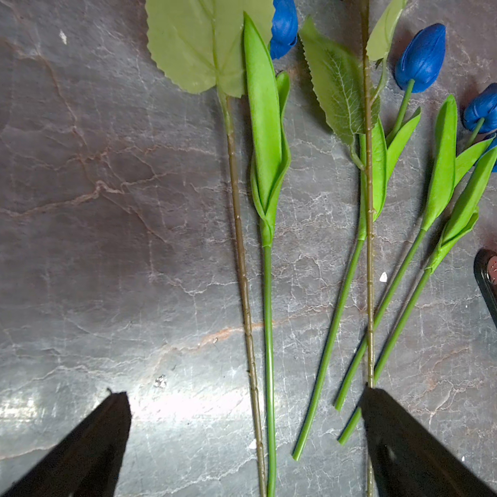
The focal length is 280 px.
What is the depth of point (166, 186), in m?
0.165
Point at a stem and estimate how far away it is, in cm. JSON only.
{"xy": [358, 242], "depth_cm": 21.9}
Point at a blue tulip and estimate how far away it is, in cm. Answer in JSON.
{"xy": [419, 64], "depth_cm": 21.8}
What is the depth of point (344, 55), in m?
0.208
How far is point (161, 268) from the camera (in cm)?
16.4
